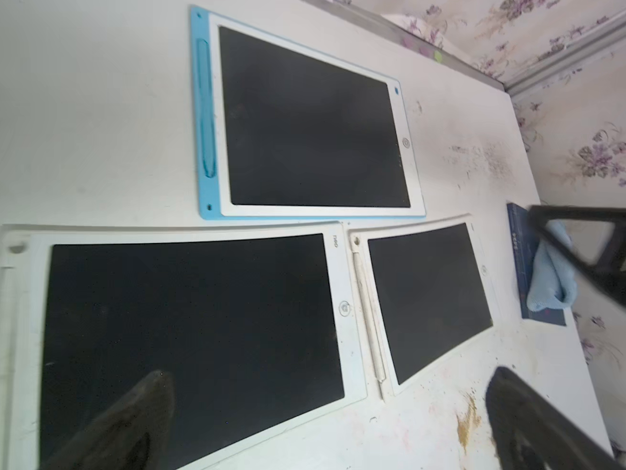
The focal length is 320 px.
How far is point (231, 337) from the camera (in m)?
0.247
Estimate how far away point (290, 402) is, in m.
0.260
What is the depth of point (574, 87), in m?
0.692
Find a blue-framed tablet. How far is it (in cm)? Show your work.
Location: (309, 118)
Edges: (307, 47), (309, 218)
Apparent span = sqrt((309 - 307)**2 + (218 - 47)**2) = 171 px
Physical span ~ 19.0 cm
Depth = focal length * physical span / apparent span = 320 * 19.0 / 171 = 35.6 cm
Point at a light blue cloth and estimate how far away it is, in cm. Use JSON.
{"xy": [548, 278], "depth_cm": 50.8}
